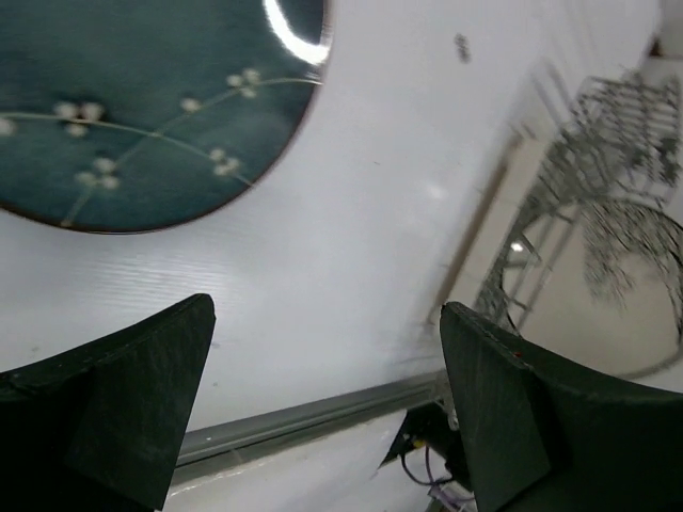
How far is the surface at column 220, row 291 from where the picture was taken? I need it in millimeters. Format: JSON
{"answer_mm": 304}
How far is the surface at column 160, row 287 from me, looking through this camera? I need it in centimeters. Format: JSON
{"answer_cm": 26.9}
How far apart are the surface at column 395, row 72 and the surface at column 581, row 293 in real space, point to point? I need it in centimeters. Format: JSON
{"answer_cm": 36.1}
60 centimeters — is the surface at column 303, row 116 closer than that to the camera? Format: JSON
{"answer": true}
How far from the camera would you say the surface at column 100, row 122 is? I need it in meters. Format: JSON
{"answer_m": 0.198}
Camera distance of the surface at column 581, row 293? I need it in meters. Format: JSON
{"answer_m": 0.509}
